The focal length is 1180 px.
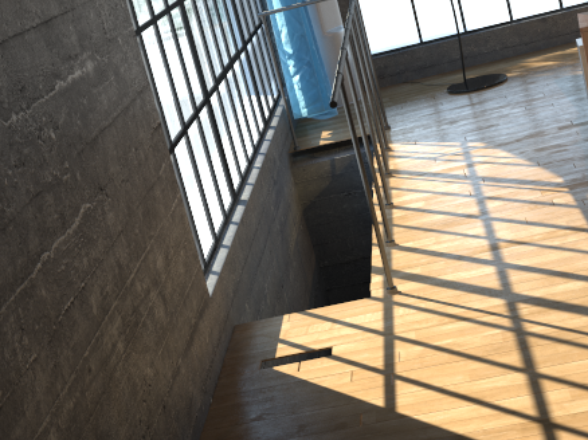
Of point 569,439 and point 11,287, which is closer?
point 11,287

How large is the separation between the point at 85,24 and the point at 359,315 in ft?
4.97

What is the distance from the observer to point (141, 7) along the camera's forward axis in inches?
779

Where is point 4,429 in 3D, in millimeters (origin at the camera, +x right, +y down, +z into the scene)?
(-539, 391, 2190)

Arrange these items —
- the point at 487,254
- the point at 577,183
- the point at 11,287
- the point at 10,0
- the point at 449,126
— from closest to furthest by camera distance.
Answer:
1. the point at 11,287
2. the point at 10,0
3. the point at 487,254
4. the point at 577,183
5. the point at 449,126

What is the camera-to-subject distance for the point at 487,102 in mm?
6971

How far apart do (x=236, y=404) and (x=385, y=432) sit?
0.61 metres

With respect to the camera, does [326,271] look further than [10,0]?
Yes

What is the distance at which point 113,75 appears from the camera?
3.49 metres

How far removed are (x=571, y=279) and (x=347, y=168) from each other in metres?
3.02

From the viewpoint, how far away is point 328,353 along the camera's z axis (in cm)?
684

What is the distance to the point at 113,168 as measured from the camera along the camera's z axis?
328 cm

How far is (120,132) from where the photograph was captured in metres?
3.43

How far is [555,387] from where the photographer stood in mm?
3348

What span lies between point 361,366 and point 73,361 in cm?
137

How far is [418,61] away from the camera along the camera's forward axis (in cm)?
819

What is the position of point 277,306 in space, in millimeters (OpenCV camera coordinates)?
(-80, 398, 5473)

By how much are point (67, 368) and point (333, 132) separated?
189 inches

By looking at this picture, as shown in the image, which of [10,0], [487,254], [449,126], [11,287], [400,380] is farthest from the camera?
[449,126]

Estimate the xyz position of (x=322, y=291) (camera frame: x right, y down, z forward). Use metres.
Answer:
(0.17, 0.43, 7.21)

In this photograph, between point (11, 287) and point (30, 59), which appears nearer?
point (11, 287)

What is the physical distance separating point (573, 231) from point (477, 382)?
4.03 feet

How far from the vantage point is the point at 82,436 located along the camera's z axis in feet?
8.50
